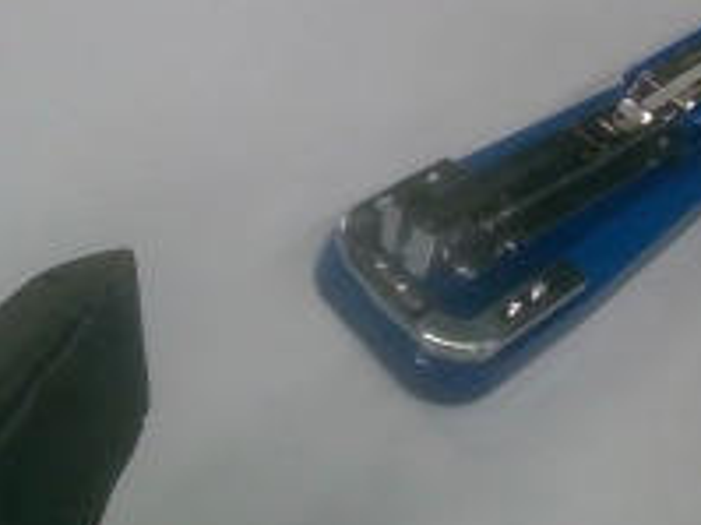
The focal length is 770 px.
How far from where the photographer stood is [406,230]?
0.171 m

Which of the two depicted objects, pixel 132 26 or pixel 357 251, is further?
pixel 132 26

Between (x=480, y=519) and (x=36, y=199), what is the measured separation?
142 millimetres

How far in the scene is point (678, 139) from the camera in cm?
21.6

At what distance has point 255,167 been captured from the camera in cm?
22.5

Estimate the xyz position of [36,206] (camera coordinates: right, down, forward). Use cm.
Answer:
(-8.5, -1.5, 20.8)

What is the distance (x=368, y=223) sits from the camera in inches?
7.57

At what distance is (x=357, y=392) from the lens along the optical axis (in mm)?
182

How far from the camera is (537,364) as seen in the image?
7.51 inches

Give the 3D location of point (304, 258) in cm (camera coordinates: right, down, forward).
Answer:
(-1.2, -0.1, 20.5)

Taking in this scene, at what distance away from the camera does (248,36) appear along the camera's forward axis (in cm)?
26.2

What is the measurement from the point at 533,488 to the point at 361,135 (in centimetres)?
11.7

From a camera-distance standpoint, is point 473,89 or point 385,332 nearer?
point 385,332

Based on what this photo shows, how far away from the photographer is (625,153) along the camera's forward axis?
0.665 ft

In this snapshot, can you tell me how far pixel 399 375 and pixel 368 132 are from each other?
0.088 metres

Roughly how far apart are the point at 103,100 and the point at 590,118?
0.145 m

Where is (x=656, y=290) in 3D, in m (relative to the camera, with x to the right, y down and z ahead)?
(0.085, 0.008, 0.209)

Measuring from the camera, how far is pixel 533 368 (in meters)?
0.190

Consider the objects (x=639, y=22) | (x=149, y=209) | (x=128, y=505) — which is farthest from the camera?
(x=639, y=22)

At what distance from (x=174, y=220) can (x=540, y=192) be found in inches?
3.85

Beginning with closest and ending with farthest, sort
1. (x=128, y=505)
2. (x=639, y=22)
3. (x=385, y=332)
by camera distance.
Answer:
1. (x=128, y=505)
2. (x=385, y=332)
3. (x=639, y=22)

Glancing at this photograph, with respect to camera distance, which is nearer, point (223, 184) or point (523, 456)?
point (523, 456)

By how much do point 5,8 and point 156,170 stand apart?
9.5 centimetres
